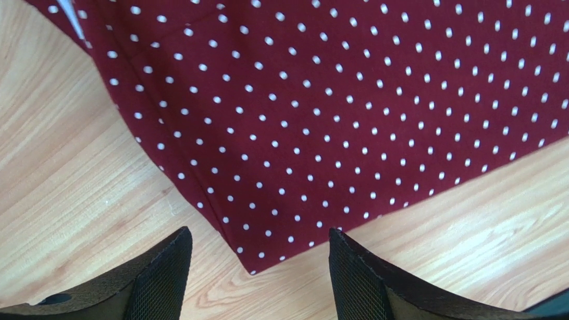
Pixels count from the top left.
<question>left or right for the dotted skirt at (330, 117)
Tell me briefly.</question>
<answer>Horizontally, the dotted skirt at (330, 117) is offset from the gripper to the right.</answer>
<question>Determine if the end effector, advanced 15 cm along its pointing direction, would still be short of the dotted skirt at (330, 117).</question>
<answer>nope</answer>
